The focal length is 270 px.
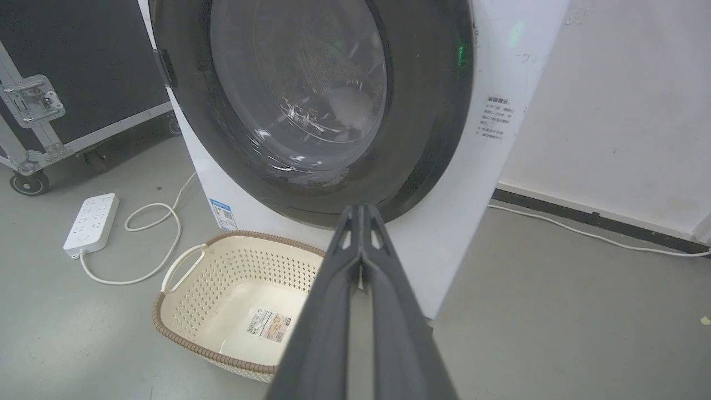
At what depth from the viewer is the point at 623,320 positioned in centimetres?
60.6

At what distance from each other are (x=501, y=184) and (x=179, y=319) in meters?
0.95

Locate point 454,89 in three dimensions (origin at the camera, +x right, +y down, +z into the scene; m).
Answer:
(0.097, -0.104, 0.259)

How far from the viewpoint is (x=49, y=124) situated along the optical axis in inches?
31.29

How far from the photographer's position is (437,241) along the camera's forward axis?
0.45m

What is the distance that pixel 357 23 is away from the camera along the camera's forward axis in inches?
12.97

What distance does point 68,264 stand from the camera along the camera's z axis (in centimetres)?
69.9

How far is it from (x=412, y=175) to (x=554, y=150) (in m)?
0.69

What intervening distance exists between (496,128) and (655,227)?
86.4cm

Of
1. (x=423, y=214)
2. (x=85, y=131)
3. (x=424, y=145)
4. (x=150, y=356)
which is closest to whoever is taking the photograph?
(x=424, y=145)

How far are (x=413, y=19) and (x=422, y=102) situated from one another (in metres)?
0.08

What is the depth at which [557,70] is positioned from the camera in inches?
26.67

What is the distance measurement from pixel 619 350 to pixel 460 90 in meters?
0.71

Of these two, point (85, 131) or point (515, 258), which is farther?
point (85, 131)

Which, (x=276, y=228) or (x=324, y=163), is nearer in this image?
(x=324, y=163)

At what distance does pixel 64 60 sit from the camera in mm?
784

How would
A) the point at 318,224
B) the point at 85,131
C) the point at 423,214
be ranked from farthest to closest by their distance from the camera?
the point at 85,131 > the point at 318,224 > the point at 423,214

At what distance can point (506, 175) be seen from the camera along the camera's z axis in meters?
0.89

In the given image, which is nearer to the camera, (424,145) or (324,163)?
(424,145)

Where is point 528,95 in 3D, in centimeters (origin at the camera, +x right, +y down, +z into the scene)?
(18.2, -10.6, 27.7)

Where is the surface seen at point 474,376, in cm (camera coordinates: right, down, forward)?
(23.9, 35.2, 52.5)

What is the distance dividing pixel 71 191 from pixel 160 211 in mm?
405

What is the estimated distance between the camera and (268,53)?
0.42 m
